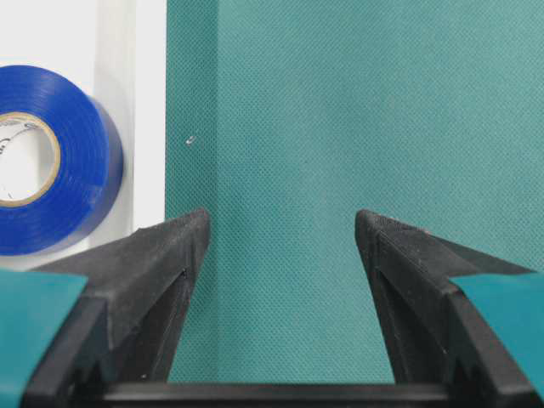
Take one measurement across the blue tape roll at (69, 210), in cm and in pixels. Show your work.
Real span ≈ 6.8 cm
Edges: (61, 76), (61, 247)
Span in the image = 247 − 76 = 171 px
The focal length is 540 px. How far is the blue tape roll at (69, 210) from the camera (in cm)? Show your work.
Distance = focal length × real span ÷ span in the image = 540 × 6.8 ÷ 171 = 21.5 cm
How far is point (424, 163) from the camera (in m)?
0.222
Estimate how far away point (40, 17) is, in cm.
23.8
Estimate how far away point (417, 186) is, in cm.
22.1
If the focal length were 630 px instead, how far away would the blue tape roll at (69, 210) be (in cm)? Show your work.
Distance = focal length × real span ÷ span in the image = 630 × 6.8 ÷ 171 = 25.1 cm
